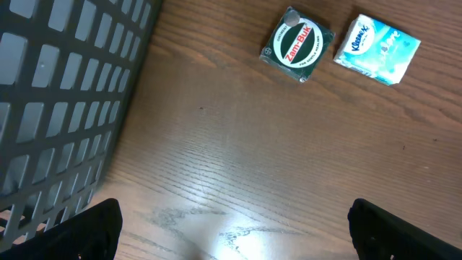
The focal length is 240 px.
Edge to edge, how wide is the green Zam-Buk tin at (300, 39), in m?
About 0.060 meters
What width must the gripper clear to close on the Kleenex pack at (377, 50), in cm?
About 7.5 centimeters
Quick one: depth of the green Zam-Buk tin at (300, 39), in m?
About 0.263 meters
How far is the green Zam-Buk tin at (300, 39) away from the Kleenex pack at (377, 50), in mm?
About 86 millimeters
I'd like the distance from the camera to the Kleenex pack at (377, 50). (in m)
About 0.258 meters
